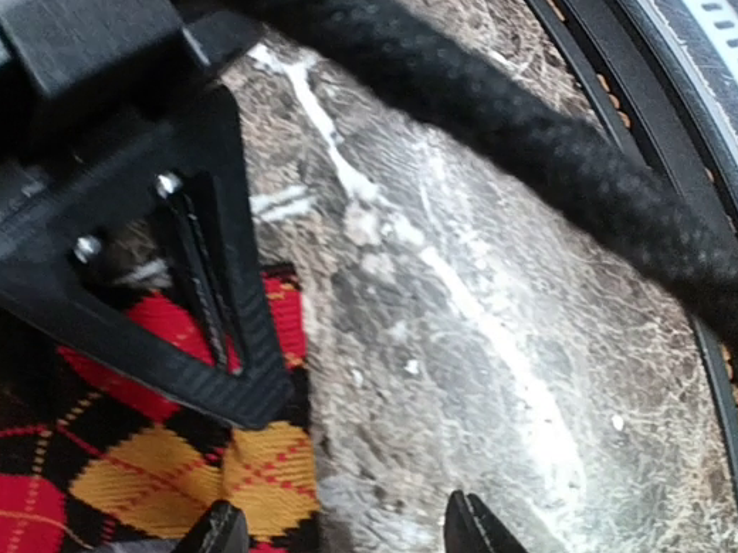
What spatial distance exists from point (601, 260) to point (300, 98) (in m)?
0.114

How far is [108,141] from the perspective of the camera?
3.09 inches

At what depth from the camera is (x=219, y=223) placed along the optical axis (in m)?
0.101

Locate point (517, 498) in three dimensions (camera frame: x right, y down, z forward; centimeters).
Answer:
(4.6, 6.7, 13.4)

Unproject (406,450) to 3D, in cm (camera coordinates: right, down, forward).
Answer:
(1.1, 5.0, 13.5)

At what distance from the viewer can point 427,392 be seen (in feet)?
0.456

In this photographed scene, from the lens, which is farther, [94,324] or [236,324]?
[236,324]

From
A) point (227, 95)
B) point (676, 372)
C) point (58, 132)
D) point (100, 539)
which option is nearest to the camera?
point (58, 132)

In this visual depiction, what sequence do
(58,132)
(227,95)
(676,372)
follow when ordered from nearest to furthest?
(58,132) < (227,95) < (676,372)

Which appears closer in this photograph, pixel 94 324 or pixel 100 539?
pixel 94 324

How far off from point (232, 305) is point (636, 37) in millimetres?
193

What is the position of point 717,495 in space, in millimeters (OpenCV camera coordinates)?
(129, 80, 135)

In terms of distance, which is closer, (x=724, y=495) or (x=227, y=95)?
(x=227, y=95)

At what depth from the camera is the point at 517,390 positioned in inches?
5.52

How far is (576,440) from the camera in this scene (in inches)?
5.43

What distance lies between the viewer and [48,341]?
0.125 metres

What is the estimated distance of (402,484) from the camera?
13.3 centimetres

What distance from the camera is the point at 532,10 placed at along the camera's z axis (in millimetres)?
170

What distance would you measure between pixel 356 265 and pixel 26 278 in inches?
3.71

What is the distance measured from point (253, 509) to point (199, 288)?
0.058m

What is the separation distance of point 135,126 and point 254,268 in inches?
1.66

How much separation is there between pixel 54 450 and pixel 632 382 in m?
0.183

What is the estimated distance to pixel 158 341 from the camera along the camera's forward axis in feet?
0.304
